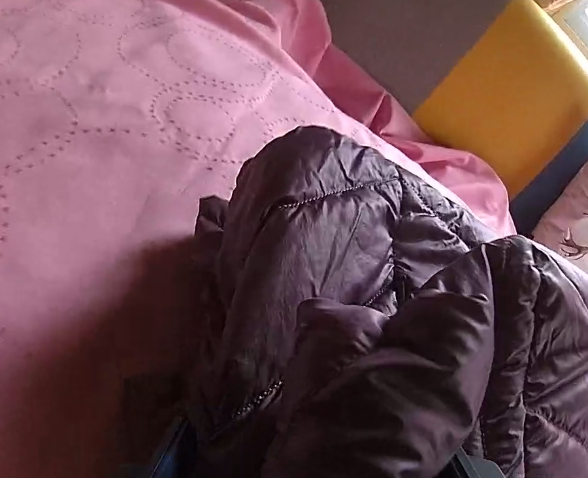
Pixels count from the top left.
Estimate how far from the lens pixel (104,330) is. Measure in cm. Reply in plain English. Roughly 16.5 centimetres.
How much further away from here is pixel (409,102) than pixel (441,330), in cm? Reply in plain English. That's about 82.3 centimetres.
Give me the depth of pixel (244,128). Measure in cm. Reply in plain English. It's about 30.1 centimetres away.
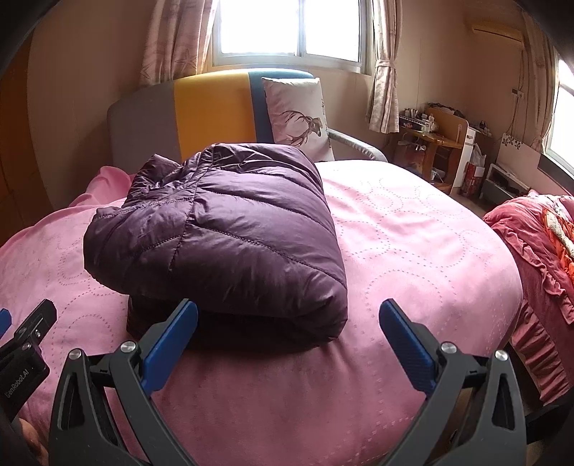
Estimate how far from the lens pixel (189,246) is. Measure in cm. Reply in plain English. Roughly 13.1 centimetres.
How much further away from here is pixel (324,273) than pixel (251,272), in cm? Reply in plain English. That's about 2.8 centimetres.
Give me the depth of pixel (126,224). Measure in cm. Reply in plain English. It's about 12.7 centimetres away.
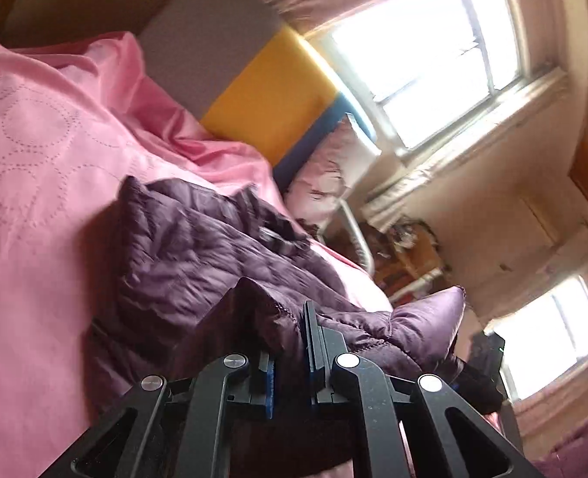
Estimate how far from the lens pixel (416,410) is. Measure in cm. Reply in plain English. Roughly 6.0 centimetres.
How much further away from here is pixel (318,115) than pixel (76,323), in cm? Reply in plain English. That's about 86.1 centimetres.
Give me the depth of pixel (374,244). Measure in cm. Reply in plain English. It's about 212.5 centimetres away.
